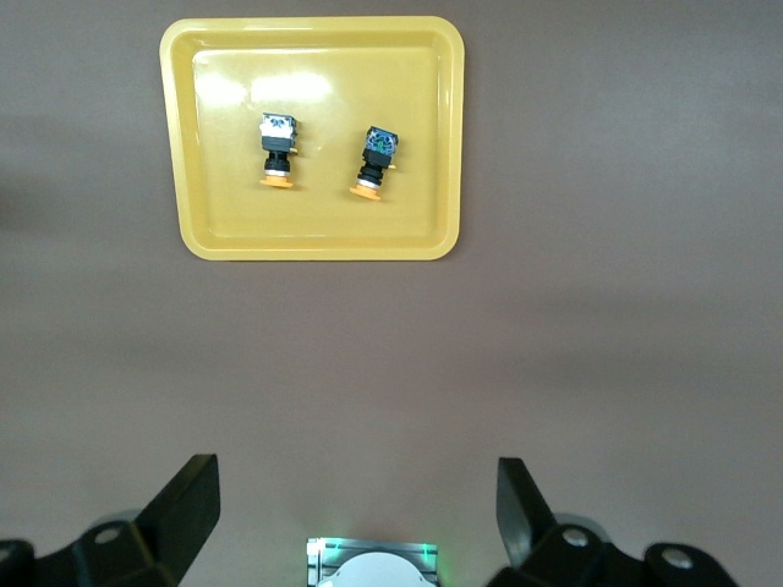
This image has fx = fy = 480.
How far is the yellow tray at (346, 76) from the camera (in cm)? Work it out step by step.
Physical size ≈ 33.4 cm
Edge pixels: (171, 139), (461, 137)
Apparent size = √((461 − 171)² + (139 − 137)²) = 290 px
Distance from the camera = focal length × physical size / apparent size = 480 × 33.4 / 290 = 55.3 cm
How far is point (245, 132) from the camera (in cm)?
56.3
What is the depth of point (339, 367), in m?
0.635
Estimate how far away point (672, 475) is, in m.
0.665
